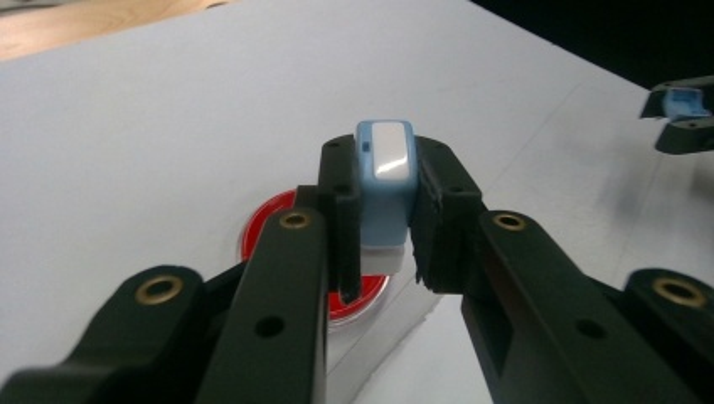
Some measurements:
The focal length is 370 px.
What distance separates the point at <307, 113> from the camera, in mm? 265
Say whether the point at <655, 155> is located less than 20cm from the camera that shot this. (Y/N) N
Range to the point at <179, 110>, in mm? 243
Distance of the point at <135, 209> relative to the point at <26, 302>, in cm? 6
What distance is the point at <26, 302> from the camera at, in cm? 16
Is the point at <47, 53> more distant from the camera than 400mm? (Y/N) N
